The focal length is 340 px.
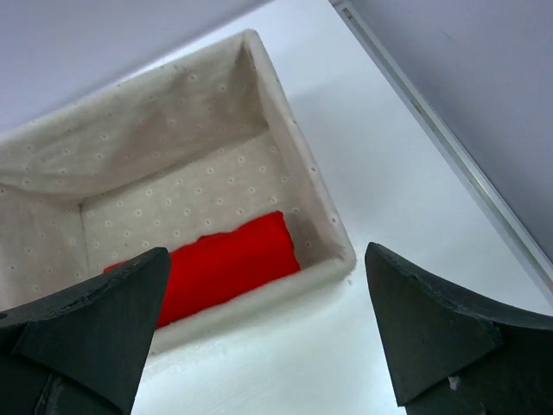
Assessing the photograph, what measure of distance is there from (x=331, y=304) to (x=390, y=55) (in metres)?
0.388

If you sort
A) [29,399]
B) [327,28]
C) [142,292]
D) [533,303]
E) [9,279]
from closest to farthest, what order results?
[29,399] < [142,292] < [9,279] < [533,303] < [327,28]

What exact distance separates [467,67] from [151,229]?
454mm

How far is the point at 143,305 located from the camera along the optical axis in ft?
0.398

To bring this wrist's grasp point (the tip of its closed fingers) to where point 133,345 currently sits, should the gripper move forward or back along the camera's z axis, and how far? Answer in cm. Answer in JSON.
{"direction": "back", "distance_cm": 3.6}

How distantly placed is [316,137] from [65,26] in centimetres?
37.8

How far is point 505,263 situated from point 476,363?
0.428m

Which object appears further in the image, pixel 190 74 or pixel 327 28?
pixel 327 28

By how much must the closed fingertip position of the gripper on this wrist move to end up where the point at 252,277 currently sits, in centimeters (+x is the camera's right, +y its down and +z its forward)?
(-2.4, 5.8, 24.2)

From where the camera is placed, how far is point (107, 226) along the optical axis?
49.0cm

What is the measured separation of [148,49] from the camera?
552mm

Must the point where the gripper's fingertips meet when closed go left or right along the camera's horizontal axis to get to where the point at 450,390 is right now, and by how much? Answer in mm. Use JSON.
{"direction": "right", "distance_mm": 45}

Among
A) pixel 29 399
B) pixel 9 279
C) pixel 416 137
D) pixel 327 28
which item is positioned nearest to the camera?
pixel 29 399

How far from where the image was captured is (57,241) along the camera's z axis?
44.2 centimetres

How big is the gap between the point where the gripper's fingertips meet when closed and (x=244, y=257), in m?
0.254

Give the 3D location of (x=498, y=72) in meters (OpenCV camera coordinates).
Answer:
(0.238, -0.148, 0.363)

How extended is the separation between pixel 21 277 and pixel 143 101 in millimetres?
227

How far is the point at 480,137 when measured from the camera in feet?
1.428

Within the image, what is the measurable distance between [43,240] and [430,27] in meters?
0.552

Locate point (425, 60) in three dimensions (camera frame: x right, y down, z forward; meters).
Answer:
(0.201, -0.205, 0.463)

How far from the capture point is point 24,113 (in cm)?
54.7

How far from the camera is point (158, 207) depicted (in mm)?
486

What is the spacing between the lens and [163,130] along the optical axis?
404 mm

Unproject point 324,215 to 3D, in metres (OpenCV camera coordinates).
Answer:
(0.037, 0.005, 0.276)

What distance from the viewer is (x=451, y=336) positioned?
7.6cm

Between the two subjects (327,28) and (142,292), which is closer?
(142,292)
